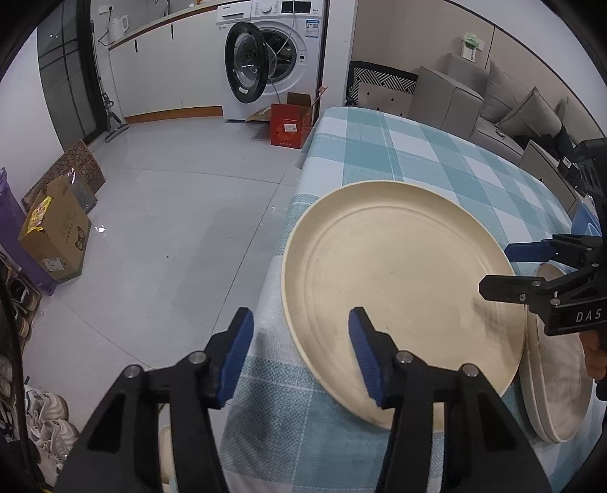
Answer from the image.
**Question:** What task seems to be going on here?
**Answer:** handling plates on a table

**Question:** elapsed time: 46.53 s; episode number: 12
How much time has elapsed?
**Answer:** The elapsed time is 46.53 s.

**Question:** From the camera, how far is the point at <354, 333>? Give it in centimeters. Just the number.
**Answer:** 10.9

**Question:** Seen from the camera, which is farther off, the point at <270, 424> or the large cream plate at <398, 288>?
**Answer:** large cream plate at <398, 288>

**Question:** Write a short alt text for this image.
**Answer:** Two grippers near cream dishes on a checked tablecloth in a home.

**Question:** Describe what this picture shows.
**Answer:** A gripper's dark jaws with blue tips are in front of a large cream plate on a checked tablecloth, with another gripper at the right and a washing machine, a sofa, boxes and shoes around the room.

